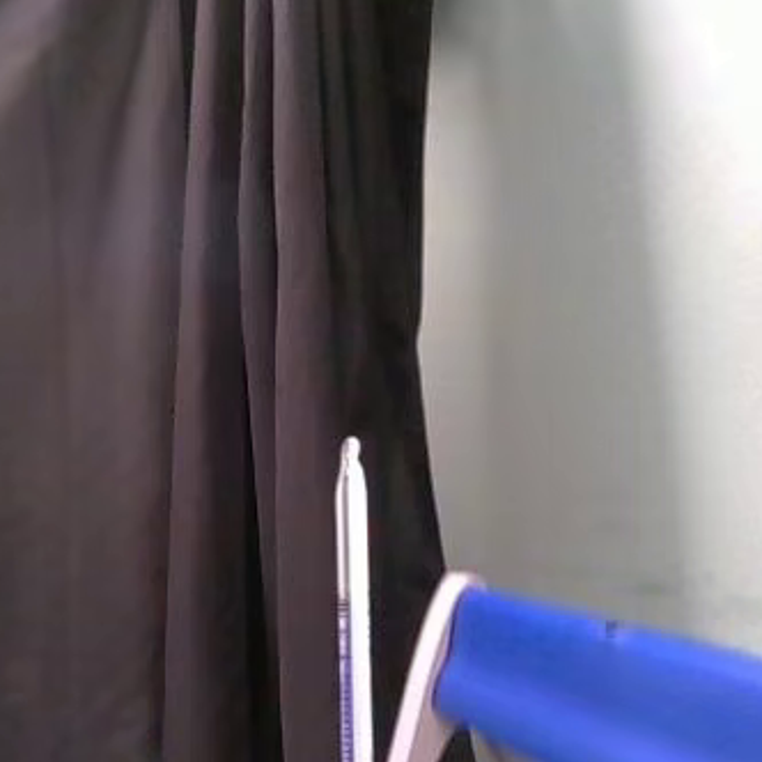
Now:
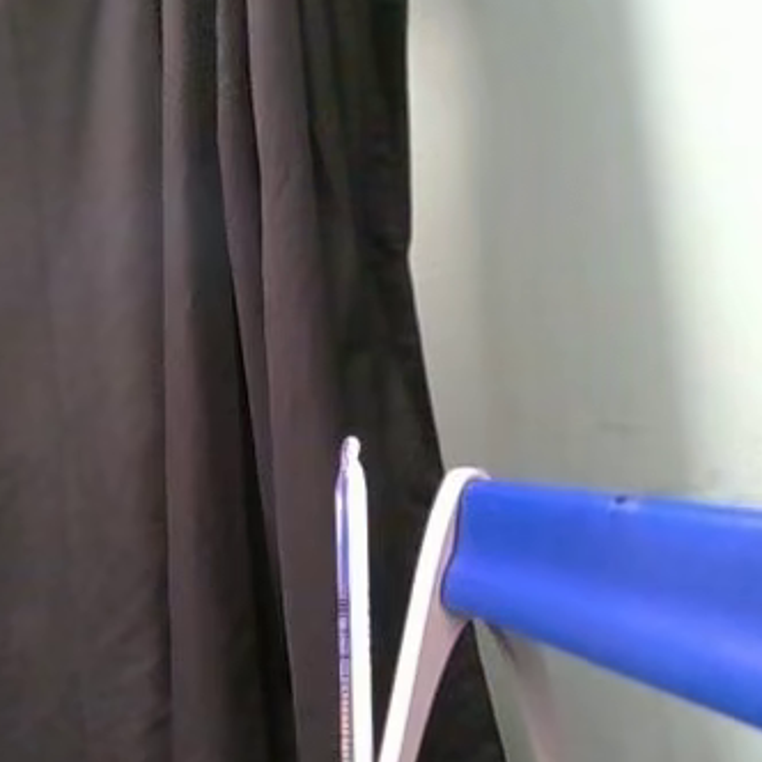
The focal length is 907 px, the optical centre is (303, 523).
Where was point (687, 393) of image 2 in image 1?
[684, 494]
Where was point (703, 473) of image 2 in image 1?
[698, 573]
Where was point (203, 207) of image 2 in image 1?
[219, 286]
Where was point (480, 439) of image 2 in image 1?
[481, 529]
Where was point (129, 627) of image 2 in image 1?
[123, 692]
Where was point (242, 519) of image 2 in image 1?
[241, 592]
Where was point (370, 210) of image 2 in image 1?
[382, 297]
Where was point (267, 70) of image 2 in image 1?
[289, 162]
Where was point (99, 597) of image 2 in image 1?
[95, 660]
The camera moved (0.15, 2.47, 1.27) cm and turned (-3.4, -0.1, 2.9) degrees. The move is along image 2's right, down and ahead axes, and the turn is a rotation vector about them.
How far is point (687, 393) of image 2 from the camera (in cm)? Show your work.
In image 1: (684, 494)
Lens distortion: small
Without the rotation = (684, 494) rotated by (3.4, 0.1, -2.9) degrees = (684, 421)
Shift in y = 421 - 393 = 28 px
Pixels from centre = 421 - 523 = -102 px
Depth = (focal length · move down - pixels from centre · move ahead) / shift = (907 · 2.47 - (-102) · 1.27) / 28 = (2240.29 - (-129.54)) / 28 = 2369.83 / 28 = 84.6 cm
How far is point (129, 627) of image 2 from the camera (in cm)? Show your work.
In image 1: (123, 692)
Lens distortion: small
Without the rotation = (123, 692) rotated by (3.4, 0.1, -2.9) degrees = (134, 646)
Shift in y = 646 - 627 = 19 px
Pixels from centre = 646 - 523 = 123 px
Depth = (focal length · move down - pixels from centre · move ahead) / shift = (907 · 2.47 - 123 · 1.27) / 19 = (2240.29 - 156.21) / 19 = 2084.08 / 19 = 109.7 cm
